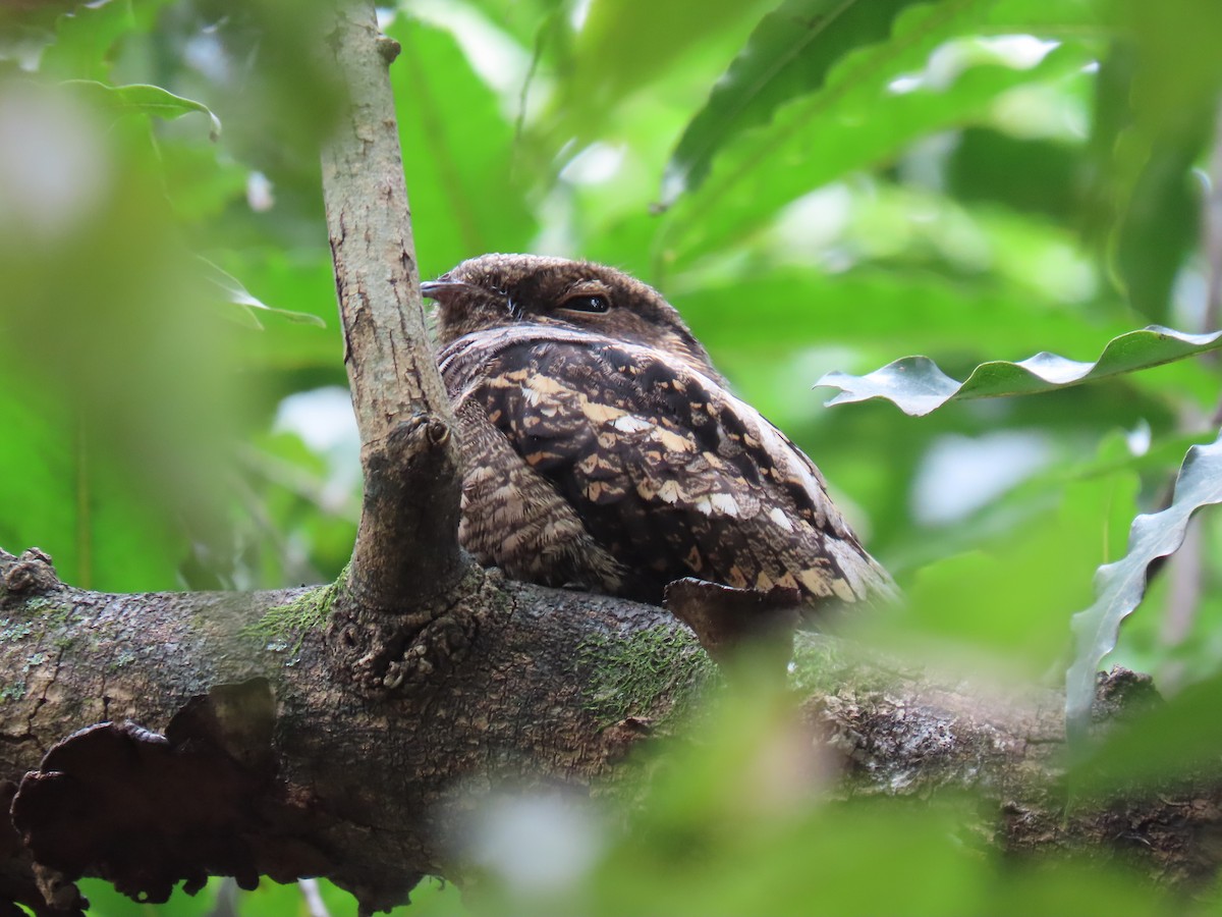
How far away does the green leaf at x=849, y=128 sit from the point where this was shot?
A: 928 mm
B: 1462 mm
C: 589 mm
C
